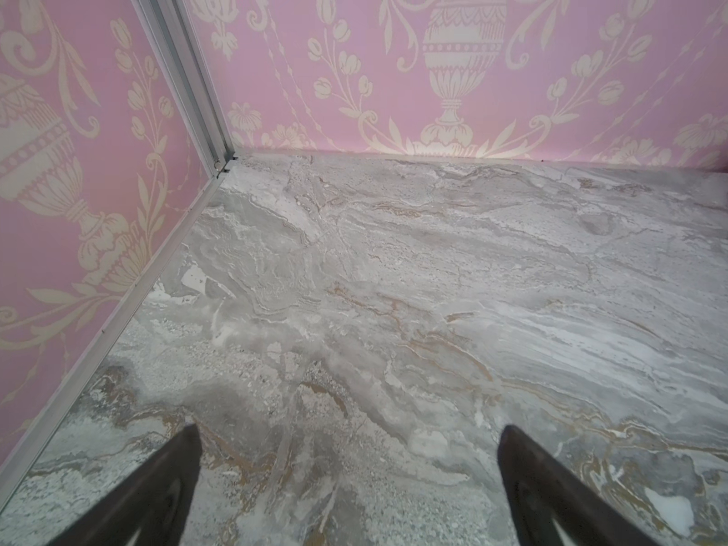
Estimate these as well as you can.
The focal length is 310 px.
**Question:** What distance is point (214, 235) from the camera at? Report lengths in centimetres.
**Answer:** I'd say 31.1 cm.

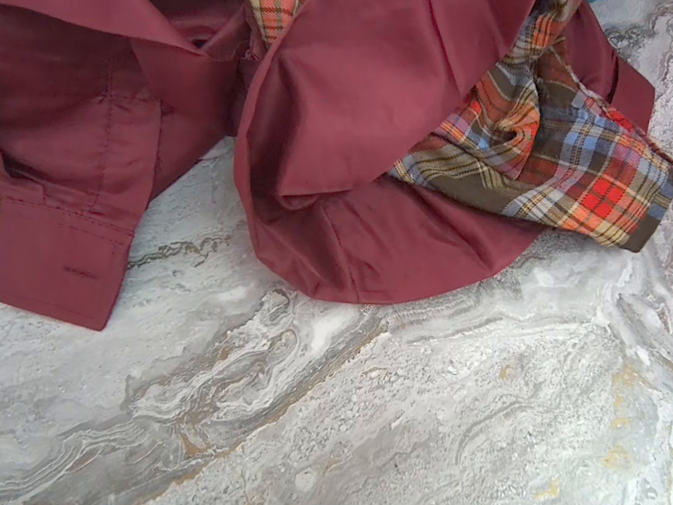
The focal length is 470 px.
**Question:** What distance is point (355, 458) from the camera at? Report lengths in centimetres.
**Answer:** I'd say 25.4 cm.

